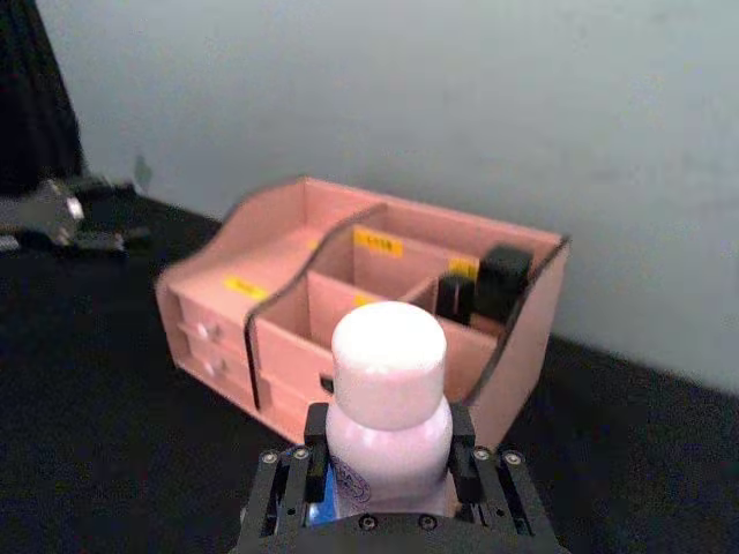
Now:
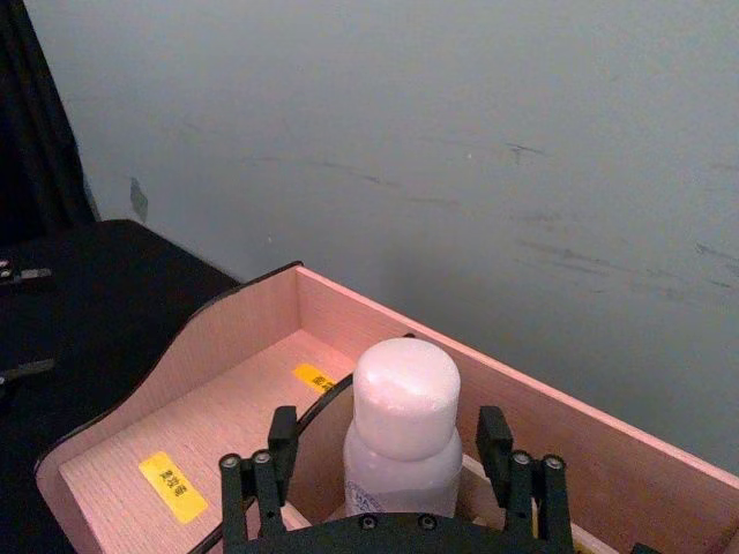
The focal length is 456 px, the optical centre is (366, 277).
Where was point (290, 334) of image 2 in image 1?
[298, 229]
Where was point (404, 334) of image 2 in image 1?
[379, 206]
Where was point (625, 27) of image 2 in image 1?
[494, 22]
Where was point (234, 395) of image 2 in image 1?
[270, 255]
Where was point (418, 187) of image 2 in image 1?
[382, 130]
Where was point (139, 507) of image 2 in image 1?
[228, 296]
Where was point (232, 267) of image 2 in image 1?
hidden
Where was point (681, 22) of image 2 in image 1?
[520, 20]
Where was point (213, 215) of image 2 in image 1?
[216, 175]
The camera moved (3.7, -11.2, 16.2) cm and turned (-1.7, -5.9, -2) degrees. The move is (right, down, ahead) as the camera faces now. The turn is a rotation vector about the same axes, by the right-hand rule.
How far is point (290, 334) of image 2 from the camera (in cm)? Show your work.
Same point in image 1: (298, 229)
Lens distortion: small
With the camera's turn undone = (298, 229) rotated by (1.7, 5.9, 2) degrees = (347, 214)
Disparity in y = 214 - 334 = -120 px
Pixels from centre = 214 - 277 = -63 px
Depth = (focal length * move down - pixels from centre * move ahead) / disparity = (456 * (-11.2) - (-63) * 16.2) / (-120) = (-5107.2 - (-1020.6)) / (-120) = -4086.6 / (-120) = 34.1 cm
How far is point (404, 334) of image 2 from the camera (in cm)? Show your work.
Same point in image 1: (379, 206)
Lens distortion: small
With the camera's turn undone = (379, 206) rotated by (1.7, 5.9, 2) degrees = (429, 193)
Disparity in y = 193 - 334 = -141 px
Pixels from centre = 193 - 277 = -84 px
Depth = (focal length * move down - pixels from centre * move ahead) / disparity = (456 * (-11.2) - (-84) * 16.2) / (-141) = (-5107.2 - (-1360.8)) / (-141) = -3746.4 / (-141) = 26.6 cm
